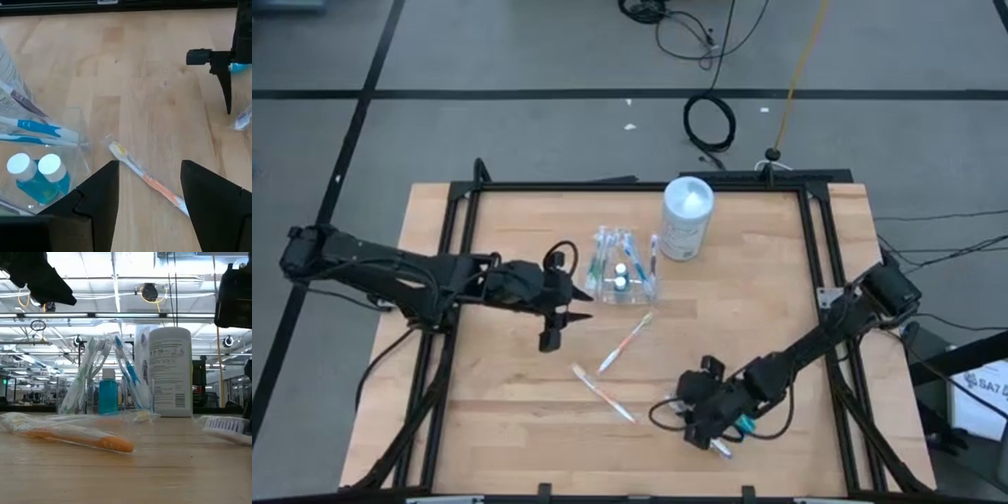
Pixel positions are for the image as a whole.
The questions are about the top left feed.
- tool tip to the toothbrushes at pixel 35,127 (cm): 17.1
